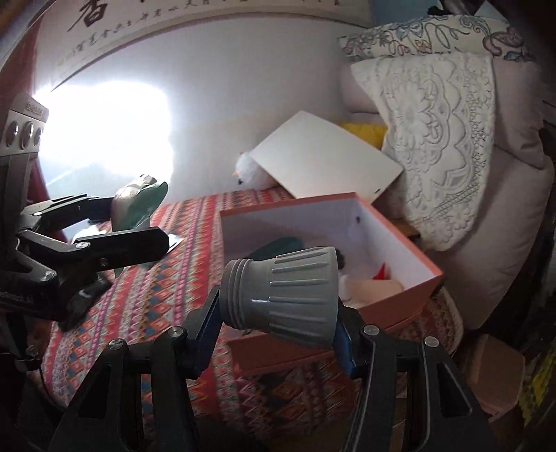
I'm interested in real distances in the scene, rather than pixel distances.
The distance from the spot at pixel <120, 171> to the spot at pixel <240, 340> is 100 cm.
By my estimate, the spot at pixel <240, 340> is 22 cm from the camera.
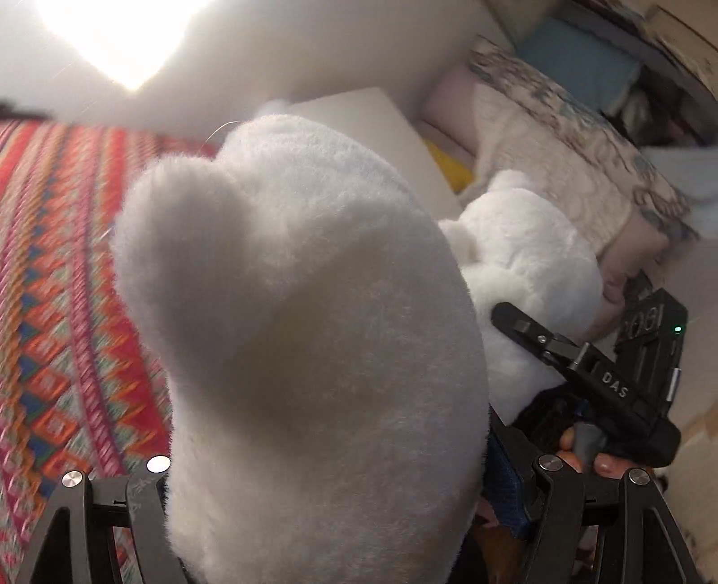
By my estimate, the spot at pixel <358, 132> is 57 cm from the camera.
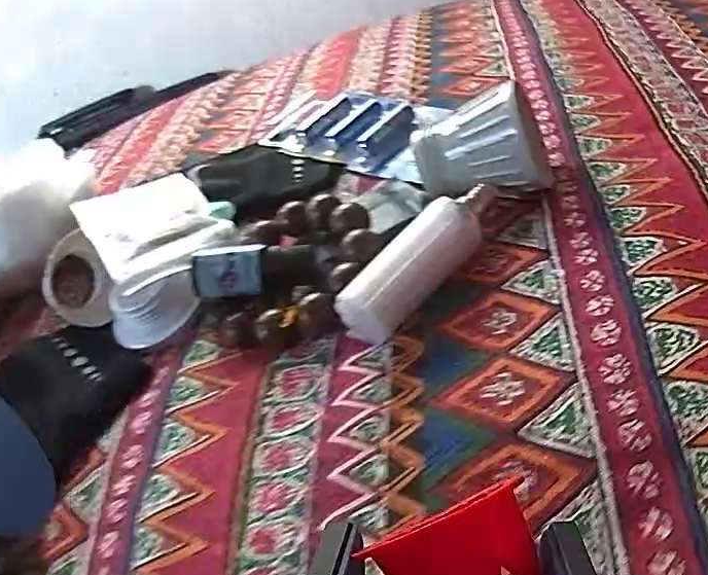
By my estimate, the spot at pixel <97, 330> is 36 cm from the camera.
